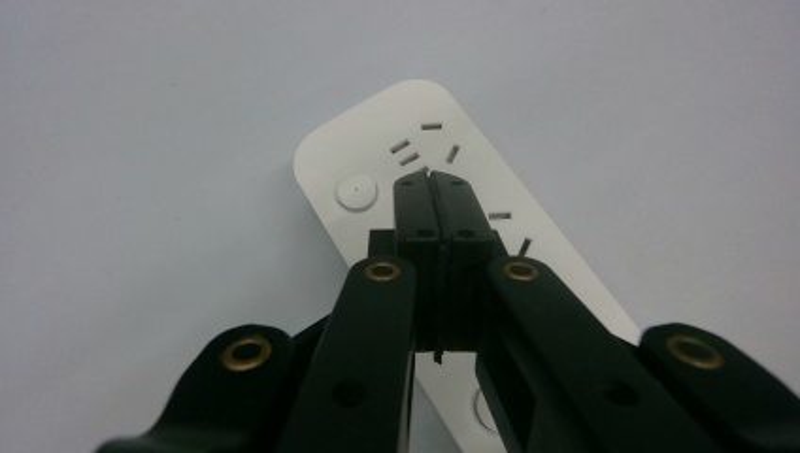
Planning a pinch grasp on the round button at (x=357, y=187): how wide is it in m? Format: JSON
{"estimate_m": 0.014}
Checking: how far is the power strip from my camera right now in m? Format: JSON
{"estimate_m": 0.153}
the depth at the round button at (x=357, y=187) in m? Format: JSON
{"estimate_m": 0.145}
